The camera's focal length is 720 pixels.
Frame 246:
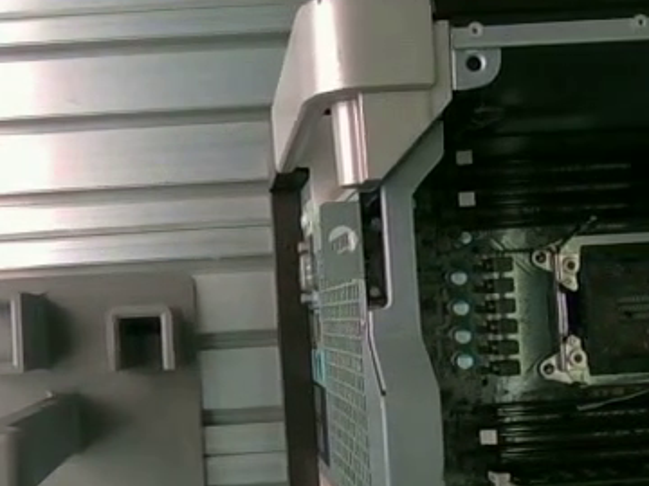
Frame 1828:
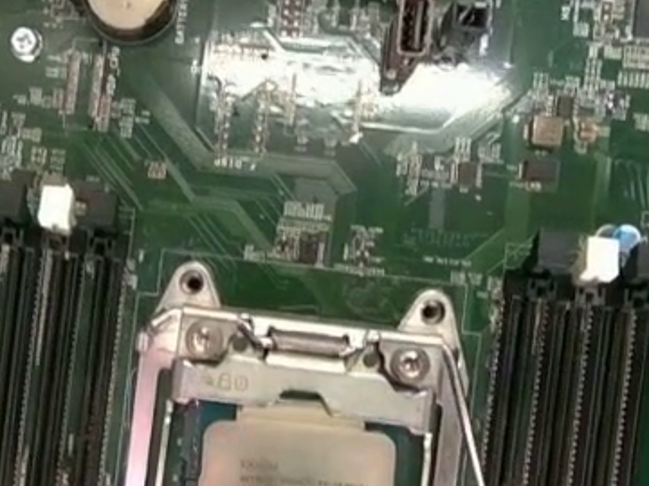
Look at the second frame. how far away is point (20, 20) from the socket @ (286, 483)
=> That's roughly 4.9 inches.
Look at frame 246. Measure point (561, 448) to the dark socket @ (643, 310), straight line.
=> roughly 3.2 inches
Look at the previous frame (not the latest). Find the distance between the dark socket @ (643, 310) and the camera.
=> 15.0 inches from the camera.
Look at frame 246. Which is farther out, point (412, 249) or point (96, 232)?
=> Point (96, 232) sits farther back.
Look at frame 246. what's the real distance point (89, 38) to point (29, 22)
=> I get 1.3 inches.
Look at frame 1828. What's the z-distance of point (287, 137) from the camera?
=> About 6.7 inches from the camera.
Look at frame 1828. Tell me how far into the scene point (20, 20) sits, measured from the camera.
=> Maybe 6.6 inches.
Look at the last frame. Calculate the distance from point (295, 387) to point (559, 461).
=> My estimate is 2.4 inches.
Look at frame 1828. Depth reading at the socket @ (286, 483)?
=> Close to 6.1 inches.
